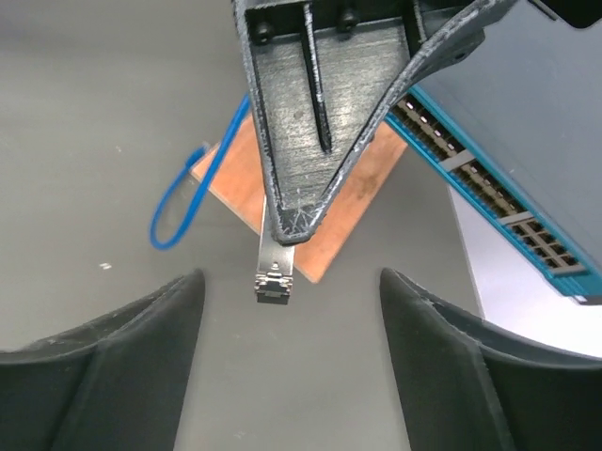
Measured from the camera, the spot at pixel (581,333) is 508 mm away.
The spot at pixel (298,371) sits 467 mm from the camera.
Of the spot at pixel (164,231) and the spot at pixel (33,402), the camera is closer to the spot at pixel (33,402).
The camera sees the spot at pixel (271,143) at a depth of 131 mm.
Comparing the spot at pixel (416,261) with the spot at pixel (433,389), the object at greater depth is the spot at pixel (416,261).
The actual distance between the spot at pixel (433,389) and the spot at pixel (164,231) is close to 400 mm.
